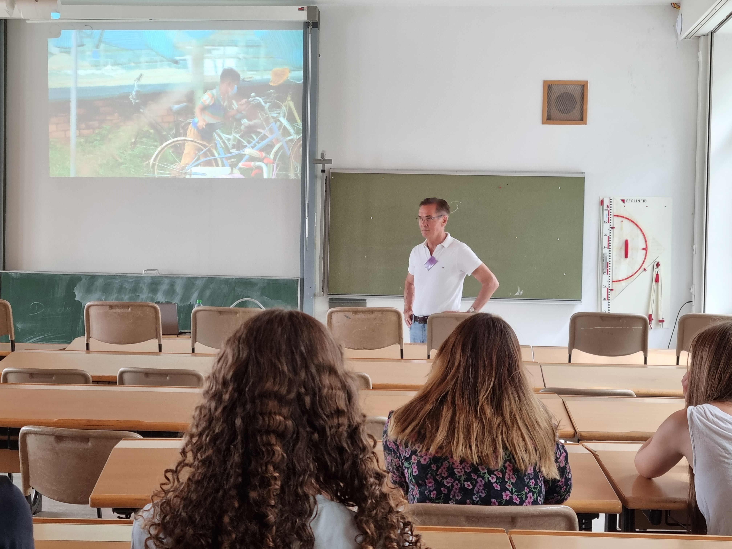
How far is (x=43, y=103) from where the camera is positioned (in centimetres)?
605

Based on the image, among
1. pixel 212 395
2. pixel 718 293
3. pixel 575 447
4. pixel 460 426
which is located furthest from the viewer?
pixel 718 293

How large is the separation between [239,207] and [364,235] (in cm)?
122

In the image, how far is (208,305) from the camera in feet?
19.7

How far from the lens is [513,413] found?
154 centimetres

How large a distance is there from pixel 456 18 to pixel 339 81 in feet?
3.97

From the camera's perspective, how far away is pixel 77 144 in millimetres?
6059

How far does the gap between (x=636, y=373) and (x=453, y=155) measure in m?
3.10

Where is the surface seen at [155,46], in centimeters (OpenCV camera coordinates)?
(-199, -216, 595)

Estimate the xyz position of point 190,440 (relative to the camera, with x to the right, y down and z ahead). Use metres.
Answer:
(-0.28, 0.26, 1.00)

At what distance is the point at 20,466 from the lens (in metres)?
2.05

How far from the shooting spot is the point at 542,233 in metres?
5.80

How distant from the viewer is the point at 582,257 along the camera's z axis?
581cm

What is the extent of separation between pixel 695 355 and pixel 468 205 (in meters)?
4.19

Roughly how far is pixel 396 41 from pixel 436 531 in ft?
17.0

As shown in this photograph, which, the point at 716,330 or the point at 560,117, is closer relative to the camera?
the point at 716,330

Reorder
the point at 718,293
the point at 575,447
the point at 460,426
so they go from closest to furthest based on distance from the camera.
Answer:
the point at 460,426, the point at 575,447, the point at 718,293

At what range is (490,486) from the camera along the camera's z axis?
150 cm

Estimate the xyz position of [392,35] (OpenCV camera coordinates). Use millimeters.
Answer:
(241, -2201, 5793)

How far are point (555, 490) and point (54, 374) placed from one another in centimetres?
226

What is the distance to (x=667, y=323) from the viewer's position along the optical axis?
5797mm
